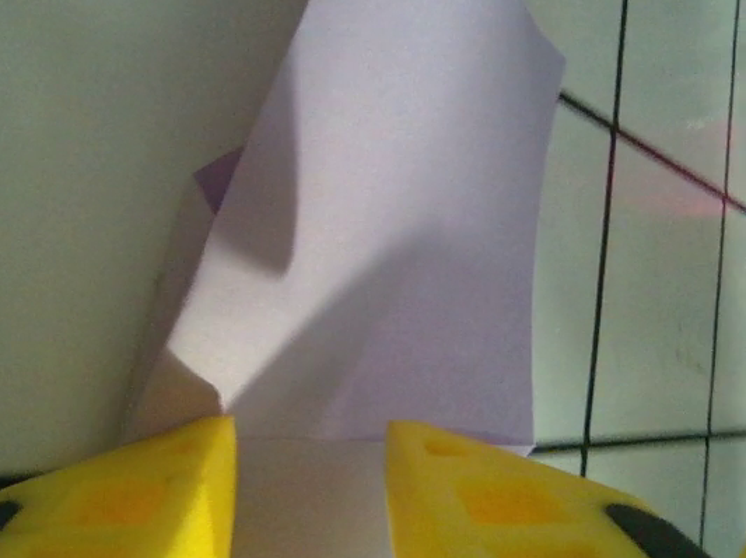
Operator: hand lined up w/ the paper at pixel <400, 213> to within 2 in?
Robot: yes
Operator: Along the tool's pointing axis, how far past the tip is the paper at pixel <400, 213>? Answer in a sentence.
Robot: The remaining forward travel before the fingers are even with the paper at pixel <400, 213> is 0.04 m.
